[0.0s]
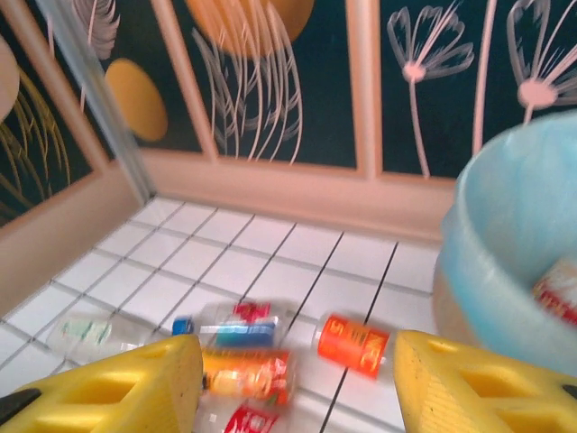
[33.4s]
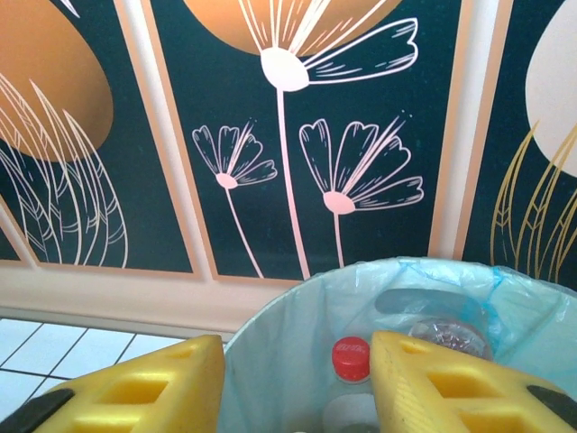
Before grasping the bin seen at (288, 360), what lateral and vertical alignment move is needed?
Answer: Left 0.2 cm, down 13.3 cm
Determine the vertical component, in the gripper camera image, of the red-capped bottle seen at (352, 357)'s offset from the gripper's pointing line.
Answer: Down 13.5 cm
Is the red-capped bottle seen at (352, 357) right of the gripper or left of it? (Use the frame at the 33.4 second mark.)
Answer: Right
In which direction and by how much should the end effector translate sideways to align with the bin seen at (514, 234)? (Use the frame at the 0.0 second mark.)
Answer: Right 18.4 cm
